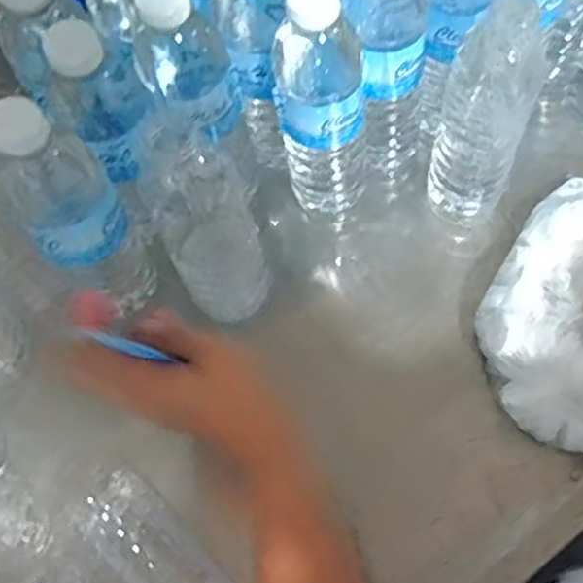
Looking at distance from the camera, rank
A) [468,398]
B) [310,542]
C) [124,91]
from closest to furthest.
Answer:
[310,542] → [124,91] → [468,398]

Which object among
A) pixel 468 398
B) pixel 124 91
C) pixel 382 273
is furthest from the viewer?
pixel 382 273

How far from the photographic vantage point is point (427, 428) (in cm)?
51.7

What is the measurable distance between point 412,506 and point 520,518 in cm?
8.1

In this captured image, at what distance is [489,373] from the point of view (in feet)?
1.748

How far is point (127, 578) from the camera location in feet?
1.517

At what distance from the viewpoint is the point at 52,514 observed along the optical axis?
527 mm

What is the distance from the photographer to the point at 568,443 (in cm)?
48.3

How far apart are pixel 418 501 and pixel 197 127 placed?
302 mm

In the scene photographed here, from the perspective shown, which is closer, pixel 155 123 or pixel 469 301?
pixel 155 123

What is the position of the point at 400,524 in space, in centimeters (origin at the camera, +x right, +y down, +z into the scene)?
(7.8, 16.5, 48.1)

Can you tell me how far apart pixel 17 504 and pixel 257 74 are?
0.351m

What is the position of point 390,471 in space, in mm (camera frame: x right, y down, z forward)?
(73, 132, 499)

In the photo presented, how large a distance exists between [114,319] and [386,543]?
270mm

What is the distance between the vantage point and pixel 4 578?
0.506 m

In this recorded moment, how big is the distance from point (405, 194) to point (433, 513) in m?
0.278

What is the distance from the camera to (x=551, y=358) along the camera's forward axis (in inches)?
18.93

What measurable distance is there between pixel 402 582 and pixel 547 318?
214 millimetres

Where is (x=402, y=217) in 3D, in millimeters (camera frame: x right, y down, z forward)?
(97, -63, 607)

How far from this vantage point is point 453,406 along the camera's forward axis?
1.716 ft

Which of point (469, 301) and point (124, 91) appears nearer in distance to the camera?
point (124, 91)

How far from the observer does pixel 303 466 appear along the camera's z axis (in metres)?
0.388

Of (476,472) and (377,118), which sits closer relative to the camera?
(476,472)
